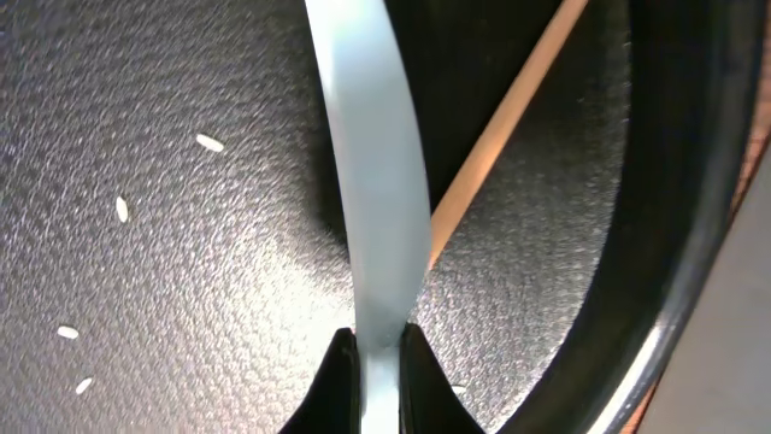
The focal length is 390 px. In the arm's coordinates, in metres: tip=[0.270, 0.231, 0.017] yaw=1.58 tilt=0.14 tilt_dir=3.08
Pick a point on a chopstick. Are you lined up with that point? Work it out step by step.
Chopstick: at (488, 146)
Where the gripper would land: (381, 358)
Offset right in the image ≈ 0.028 m
Offset up in the image ≈ 0.049 m
Image right, in the arm's axes = (cos(yaw), sin(yaw)) = (cos(1.58), sin(1.58)) = (-0.009, 1.000)
Image up, in the arm's axes = (-sin(yaw), cos(yaw)) = (-1.000, -0.009)
Move = offset right × image right + offset up × image up = 0.028 × (-0.009, 1.000) + 0.049 × (-1.000, -0.009) = (-0.049, 0.028) m
New position = tip + move = (0.270, 0.231) + (-0.049, 0.028) = (0.221, 0.259) m
Distance to move = √((-0.049)² + 0.028²) = 0.056 m
Lined up (within 0.02 m)? 0.056 ≥ 0.02, so no
